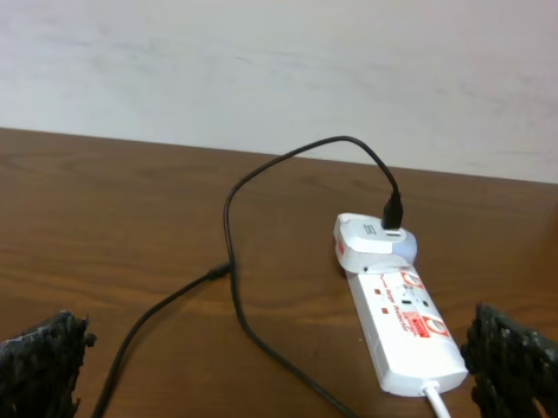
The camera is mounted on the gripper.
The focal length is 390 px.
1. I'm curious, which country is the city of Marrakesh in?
Marrakesh is in Morocco.
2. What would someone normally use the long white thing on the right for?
It's a power strip, used to supply electricity to plugged-in devices.
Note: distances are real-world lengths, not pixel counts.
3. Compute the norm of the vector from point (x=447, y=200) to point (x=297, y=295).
Close to 33 cm.
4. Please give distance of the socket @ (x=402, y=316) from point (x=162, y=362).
Best guess: 19 cm.
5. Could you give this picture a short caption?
Power strip and black cables on a wooden table
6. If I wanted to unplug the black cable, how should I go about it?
Grip the connector itself and pull it straight out, rather than tugging on the cord.
